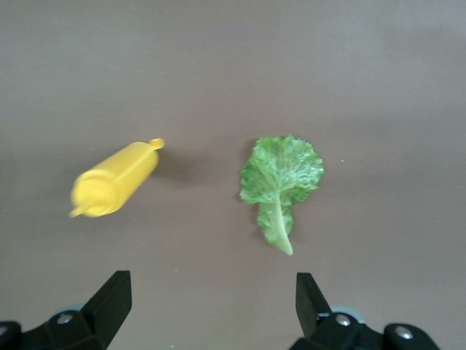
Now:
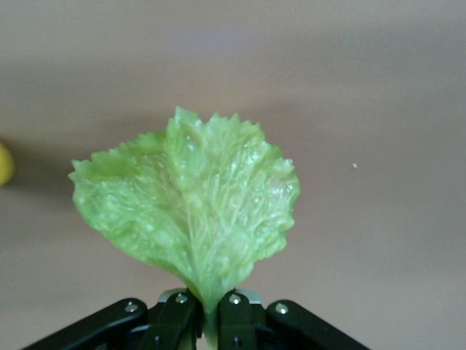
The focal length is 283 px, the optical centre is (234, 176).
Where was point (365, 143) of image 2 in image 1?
[347, 148]
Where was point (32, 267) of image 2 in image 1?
[145, 233]
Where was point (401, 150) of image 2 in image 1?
[367, 152]
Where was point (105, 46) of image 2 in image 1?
[216, 100]
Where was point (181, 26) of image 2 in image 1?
[253, 91]
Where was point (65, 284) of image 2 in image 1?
[162, 248]
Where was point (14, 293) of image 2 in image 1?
[128, 255]
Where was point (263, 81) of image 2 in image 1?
[292, 115]
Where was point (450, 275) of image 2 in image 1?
[414, 239]
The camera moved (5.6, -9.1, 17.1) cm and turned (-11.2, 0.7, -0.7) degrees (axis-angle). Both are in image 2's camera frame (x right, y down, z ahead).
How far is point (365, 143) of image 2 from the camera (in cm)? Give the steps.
Match in image 1: (347, 148)
Lens distortion: small
Without the rotation = (347, 148) rotated by (11.2, -0.7, 0.7) degrees = (348, 92)
Parallax in y = 92 - 143 = -51 px
Pixels from centre = 92 - 176 = -84 px
Depth = (focal length × move down - pixels from centre × move ahead) / parallax = (283 × (-9.1) - (-84) × 17.1) / (-51) = (-2575.3 - (-1436.4)) / (-51) = -1138.9 / (-51) = 22.3 cm
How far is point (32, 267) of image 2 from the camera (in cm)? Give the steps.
Match in image 1: (145, 233)
Lens distortion: small
Without the rotation = (145, 233) rotated by (11.2, -0.7, 0.7) degrees = (143, 176)
Parallax in x = 143 - 32 = 111 px
Pixels from centre = 143 - 234 = -91 px
Depth = (focal length × move right - pixels from centre × move ahead) / parallax = (283 × 5.6 - (-91) × 17.1) / 111 = (1584.8 - (-1556.1)) / 111 = 3140.9 / 111 = 28.3 cm
